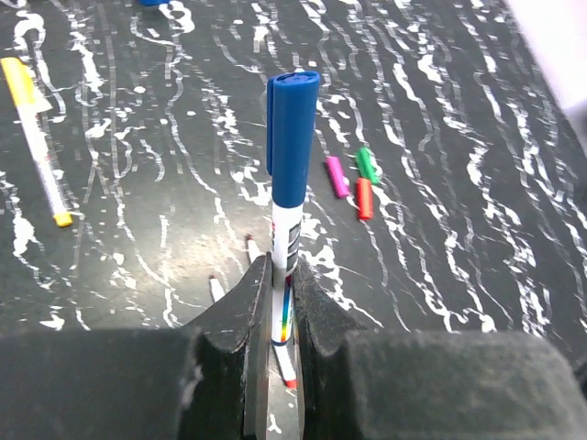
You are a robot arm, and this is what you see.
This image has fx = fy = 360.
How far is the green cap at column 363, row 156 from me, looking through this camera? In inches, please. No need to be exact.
It's 15 inches away.
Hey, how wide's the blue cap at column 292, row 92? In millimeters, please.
Around 12 millimeters, I'd say.
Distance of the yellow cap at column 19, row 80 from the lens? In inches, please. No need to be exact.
Roughly 11 inches.
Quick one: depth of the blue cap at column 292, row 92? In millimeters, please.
Looks like 85 millimeters.
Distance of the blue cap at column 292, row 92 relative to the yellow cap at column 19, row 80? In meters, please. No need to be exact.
Around 0.30 meters, point to point.
